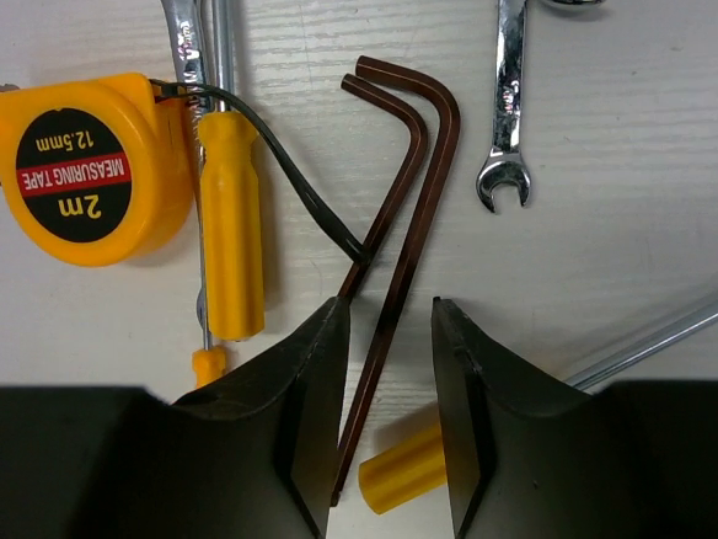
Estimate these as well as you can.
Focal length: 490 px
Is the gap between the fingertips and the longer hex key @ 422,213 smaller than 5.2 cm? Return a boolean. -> True
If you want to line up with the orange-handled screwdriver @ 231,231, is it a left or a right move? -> Left.
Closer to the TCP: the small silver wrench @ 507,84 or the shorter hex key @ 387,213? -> The shorter hex key.
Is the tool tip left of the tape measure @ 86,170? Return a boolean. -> False
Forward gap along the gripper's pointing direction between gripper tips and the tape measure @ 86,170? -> Approx. 2.5 cm.
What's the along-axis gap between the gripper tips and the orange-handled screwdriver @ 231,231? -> Approx. 1.3 cm.
